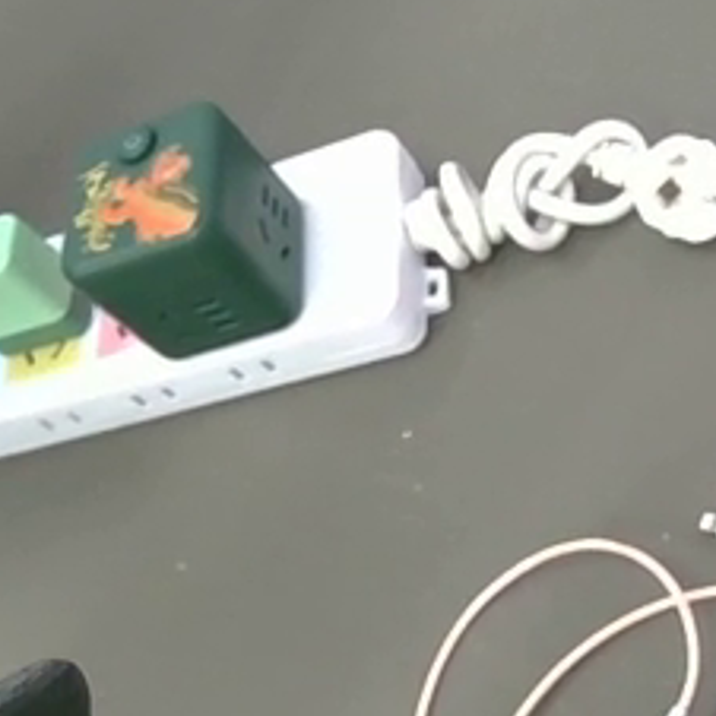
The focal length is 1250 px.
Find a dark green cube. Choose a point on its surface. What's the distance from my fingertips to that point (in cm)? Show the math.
Where the fingertips would meet: pixel (459, 686), depth ≈ 14.9 cm
Dark green cube: pixel (185, 236), depth ≈ 37.2 cm
Forward = object depth − fingertip depth = 37.2 − 14.9 = 22.3 cm
Right of the fingertips ≈ -8.8 cm
Down from the fingertips ≈ -10.5 cm
Distance = √(forward² + right² + down²) = √(22.3² + (-8.8)² + (-10.5)²) = 26.2 cm
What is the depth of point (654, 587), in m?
0.36
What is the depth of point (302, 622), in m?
0.41
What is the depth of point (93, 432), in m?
0.47
